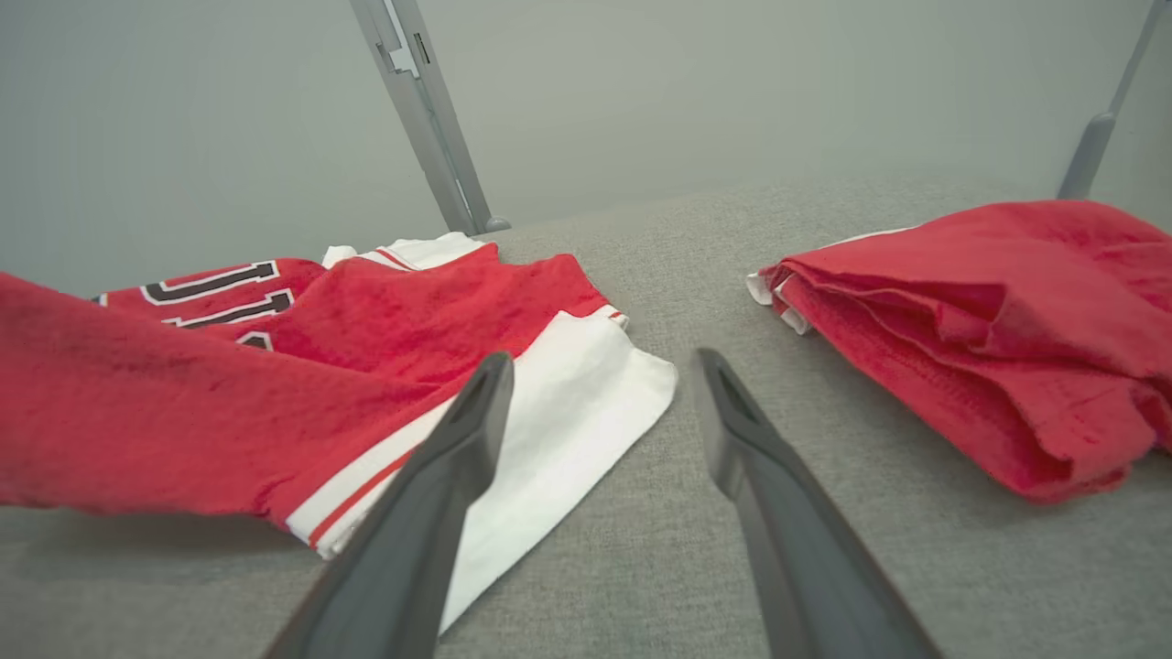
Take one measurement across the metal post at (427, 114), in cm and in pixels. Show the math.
Physical span ~ 7.4 cm
Edges: (403, 124), (452, 104)
Apparent span = sqrt((452 - 403)**2 + (124 - 104)**2) = 53 px
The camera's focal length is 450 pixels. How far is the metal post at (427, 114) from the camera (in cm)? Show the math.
Distance from the camera = focal length * physical span / apparent span = 450 * 7.4 / 53 = 62.8 cm
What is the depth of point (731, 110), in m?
0.619
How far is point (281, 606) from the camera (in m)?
0.158
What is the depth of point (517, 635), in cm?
13.9
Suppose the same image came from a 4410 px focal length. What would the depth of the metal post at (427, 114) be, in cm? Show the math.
Distance from the camera = focal length * physical span / apparent span = 4410 * 7.4 / 53 = 615.7 cm
